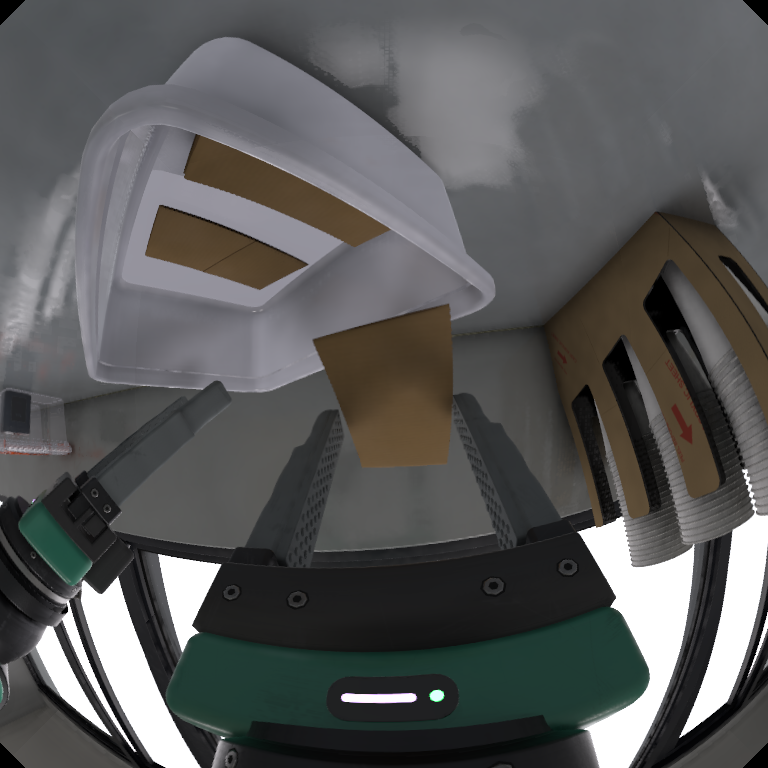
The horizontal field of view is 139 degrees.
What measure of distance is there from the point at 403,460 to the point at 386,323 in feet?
0.360

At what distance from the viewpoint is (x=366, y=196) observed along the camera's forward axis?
0.076 metres

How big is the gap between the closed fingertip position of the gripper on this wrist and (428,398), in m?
0.020

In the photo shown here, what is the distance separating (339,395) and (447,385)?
54 mm

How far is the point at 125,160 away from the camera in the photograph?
0.058 metres

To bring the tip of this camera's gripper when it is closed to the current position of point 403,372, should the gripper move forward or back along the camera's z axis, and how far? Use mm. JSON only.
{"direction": "back", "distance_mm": 21}

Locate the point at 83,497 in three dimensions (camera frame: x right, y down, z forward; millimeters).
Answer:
(-139, 53, 93)

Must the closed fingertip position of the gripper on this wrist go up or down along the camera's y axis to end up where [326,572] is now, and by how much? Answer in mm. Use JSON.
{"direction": "down", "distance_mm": 21}

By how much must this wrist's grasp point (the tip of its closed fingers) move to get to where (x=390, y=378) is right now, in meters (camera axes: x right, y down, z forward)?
(-0.004, -0.020, -0.019)

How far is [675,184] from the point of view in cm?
13.6

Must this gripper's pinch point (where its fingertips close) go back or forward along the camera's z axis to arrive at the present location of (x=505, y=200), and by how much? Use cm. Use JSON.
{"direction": "forward", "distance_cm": 2.0}

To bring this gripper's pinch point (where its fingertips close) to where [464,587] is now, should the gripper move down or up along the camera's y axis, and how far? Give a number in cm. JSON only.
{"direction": "down", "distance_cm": 2.0}

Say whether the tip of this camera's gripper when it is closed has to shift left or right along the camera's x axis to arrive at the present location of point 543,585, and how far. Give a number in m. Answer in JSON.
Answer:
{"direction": "right", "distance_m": 0.022}

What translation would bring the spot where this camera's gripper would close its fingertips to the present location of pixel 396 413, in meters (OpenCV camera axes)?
(0.000, -0.001, 0.001)

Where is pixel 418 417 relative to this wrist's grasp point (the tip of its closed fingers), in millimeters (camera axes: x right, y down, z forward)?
(12, 1, 4)

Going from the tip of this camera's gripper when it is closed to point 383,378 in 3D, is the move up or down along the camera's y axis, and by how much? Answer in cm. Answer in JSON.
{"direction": "up", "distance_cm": 2.0}

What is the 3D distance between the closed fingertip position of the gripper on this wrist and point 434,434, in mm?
31

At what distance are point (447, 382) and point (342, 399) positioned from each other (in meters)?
0.053

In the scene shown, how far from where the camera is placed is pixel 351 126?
96mm

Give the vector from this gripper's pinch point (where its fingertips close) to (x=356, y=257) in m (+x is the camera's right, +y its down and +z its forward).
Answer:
(-0.028, -0.112, 0.057)
